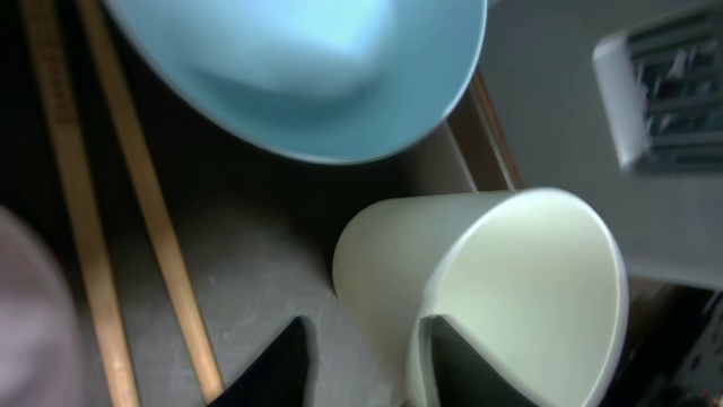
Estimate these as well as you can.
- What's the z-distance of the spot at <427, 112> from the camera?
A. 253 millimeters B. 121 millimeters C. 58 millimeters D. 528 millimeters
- B
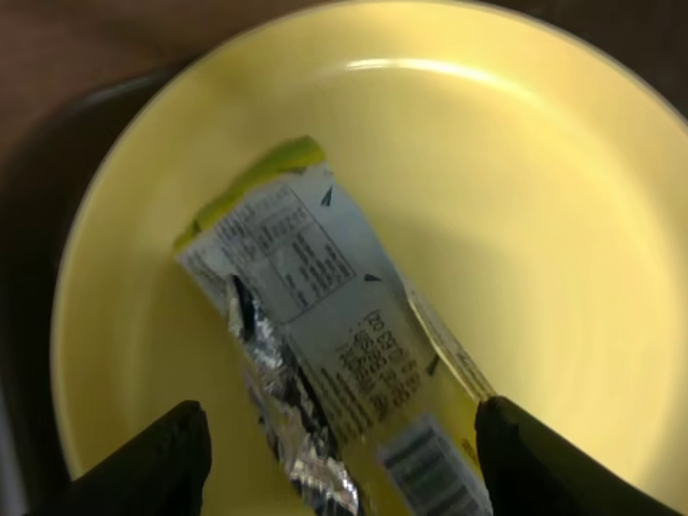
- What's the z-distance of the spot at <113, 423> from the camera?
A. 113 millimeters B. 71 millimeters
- A
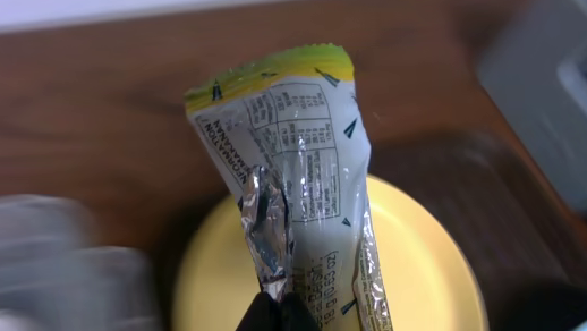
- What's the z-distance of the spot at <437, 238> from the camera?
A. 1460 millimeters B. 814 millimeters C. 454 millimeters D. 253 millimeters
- D
